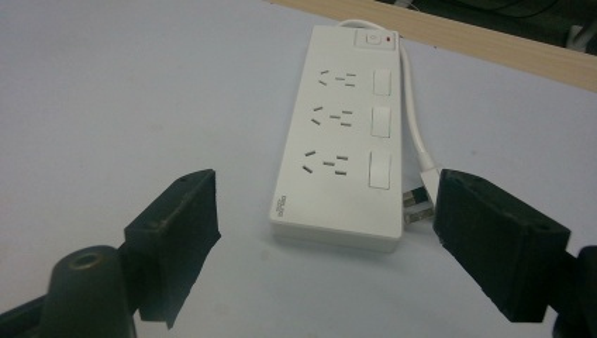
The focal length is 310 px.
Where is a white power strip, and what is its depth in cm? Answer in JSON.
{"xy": [337, 206], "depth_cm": 19.9}
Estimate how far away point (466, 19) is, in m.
1.431
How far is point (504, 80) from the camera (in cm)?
29.2
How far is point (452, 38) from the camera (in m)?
0.366
